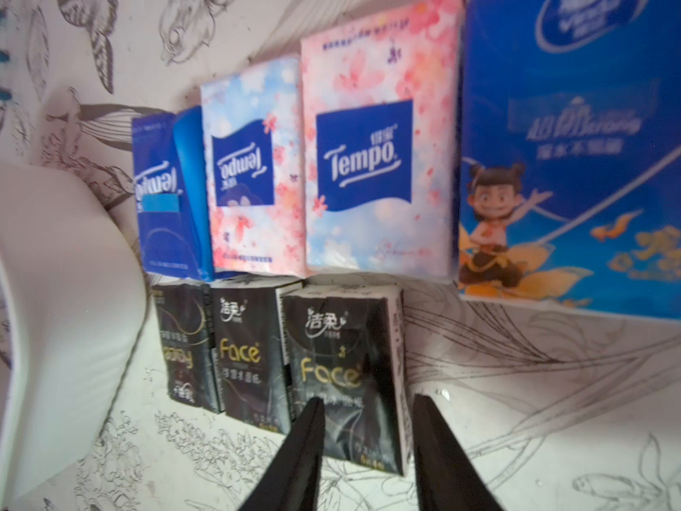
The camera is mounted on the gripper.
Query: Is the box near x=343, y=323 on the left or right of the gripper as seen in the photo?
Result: left
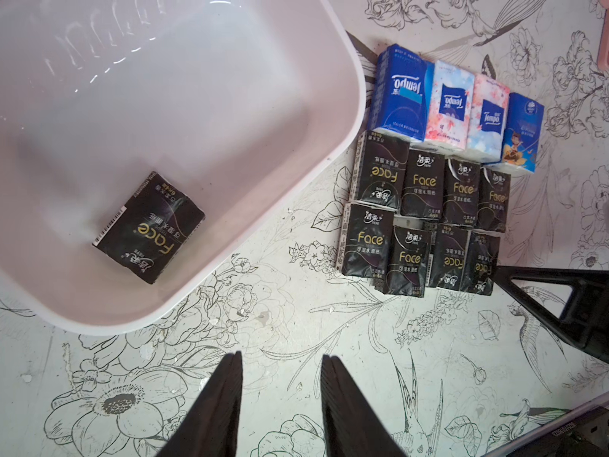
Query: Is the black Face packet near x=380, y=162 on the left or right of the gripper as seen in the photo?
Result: right
